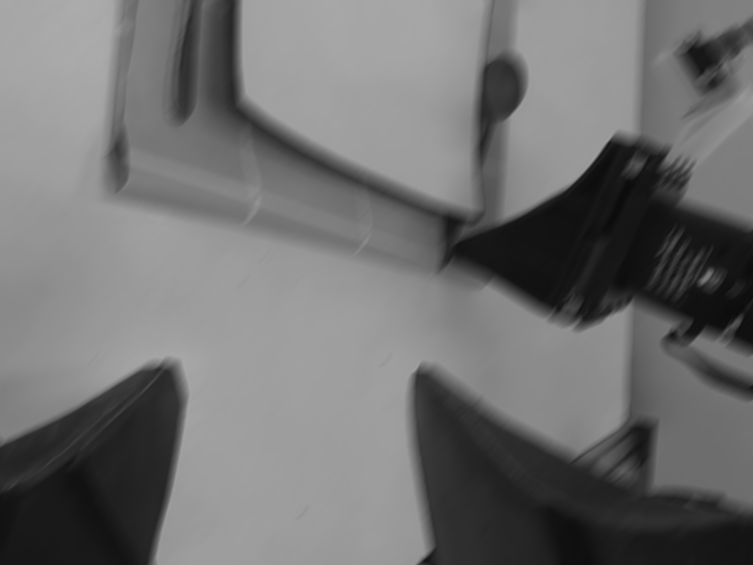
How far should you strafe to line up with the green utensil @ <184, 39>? 5.0 centimeters to the left to line up with the green utensil @ <184, 39>.
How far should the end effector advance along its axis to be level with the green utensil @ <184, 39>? 15.9 centimeters from the fingertips.
